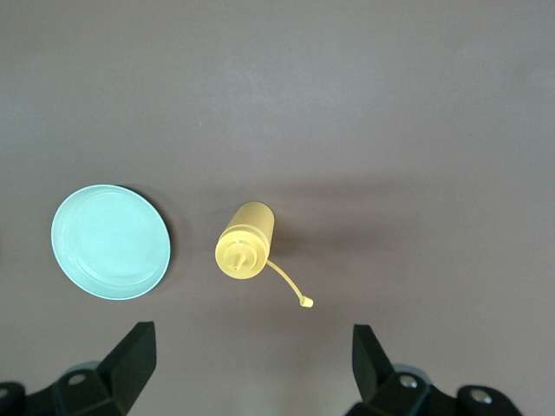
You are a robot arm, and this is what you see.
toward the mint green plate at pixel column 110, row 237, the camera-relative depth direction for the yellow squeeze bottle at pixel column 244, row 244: farther
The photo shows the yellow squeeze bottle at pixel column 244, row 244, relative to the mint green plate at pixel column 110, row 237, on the right.
